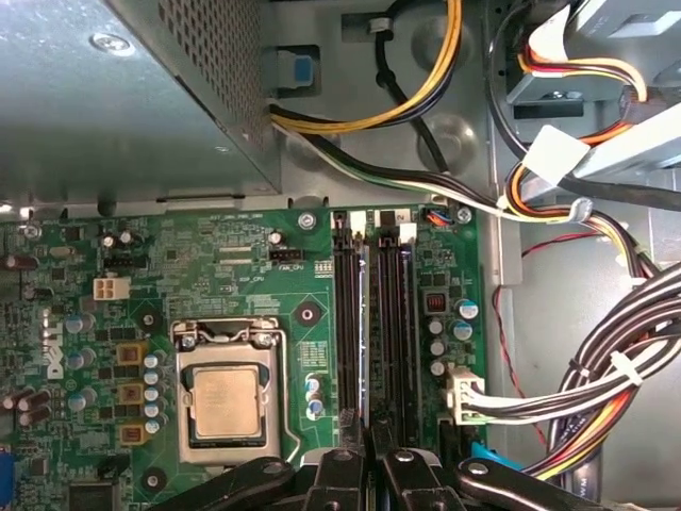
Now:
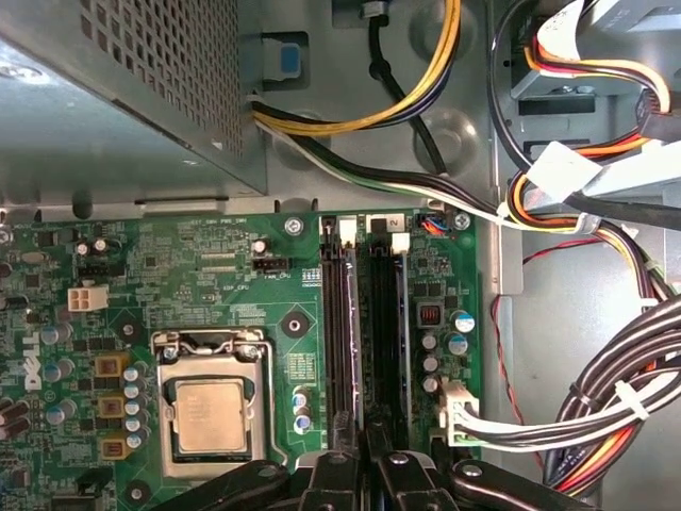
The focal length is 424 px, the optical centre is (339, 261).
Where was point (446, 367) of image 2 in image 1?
[452, 354]
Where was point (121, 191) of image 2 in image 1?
[148, 185]
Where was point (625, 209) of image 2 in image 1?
[611, 189]
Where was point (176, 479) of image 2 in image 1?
[192, 465]
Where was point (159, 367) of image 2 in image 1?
[177, 355]
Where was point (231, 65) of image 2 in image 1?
[254, 69]
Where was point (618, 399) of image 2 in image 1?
[614, 368]
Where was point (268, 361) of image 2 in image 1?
[282, 349]
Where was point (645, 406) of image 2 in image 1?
[639, 372]
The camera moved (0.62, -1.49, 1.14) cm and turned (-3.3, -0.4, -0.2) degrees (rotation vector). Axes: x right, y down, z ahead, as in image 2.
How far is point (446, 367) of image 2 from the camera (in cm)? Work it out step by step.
Match in image 1: (452, 354)
Lens distortion: small
Without the rotation = (452, 354) rotated by (3.3, 0.4, 0.2) degrees = (454, 329)
Parallax in y = 329 - 367 = -38 px
Pixels from centre = 329 - 261 = 68 px
Depth = (focal length * move down - pixels from centre * move ahead) / parallax = (424 * (-1.49) - 68 * 1.14) / (-38) = (-631.76 - 77.52) / (-38) = -709.28 / (-38) = 18.7 cm
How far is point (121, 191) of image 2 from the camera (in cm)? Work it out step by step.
Match in image 1: (148, 185)
Lens distortion: small
Without the rotation = (148, 185) rotated by (3.3, 0.4, 0.2) degrees = (150, 159)
Parallax in y = 159 - 191 = -32 px
Pixels from centre = 159 - 261 = -102 px
Depth = (focal length * move down - pixels from centre * move ahead) / parallax = (424 * (-1.49) - (-102) * 1.14) / (-32) = (-631.76 - (-116.28)) / (-32) = -515.48 / (-32) = 16.1 cm
